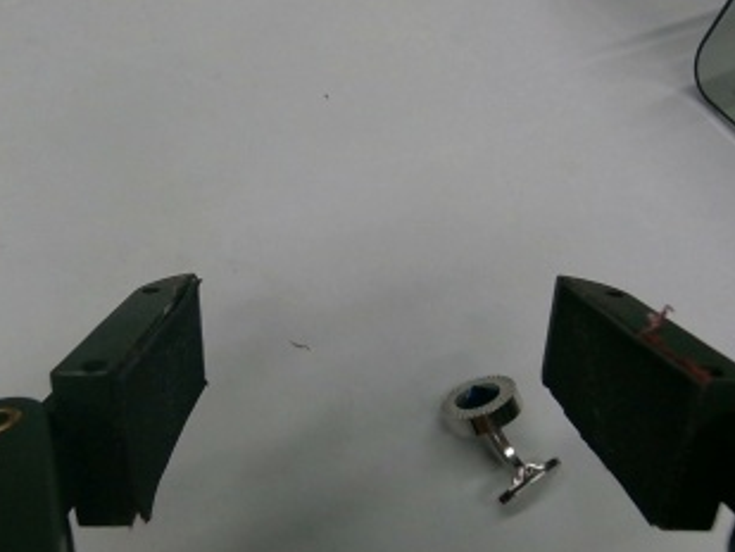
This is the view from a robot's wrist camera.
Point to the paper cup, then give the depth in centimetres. not in this picture
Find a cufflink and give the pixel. (493, 427)
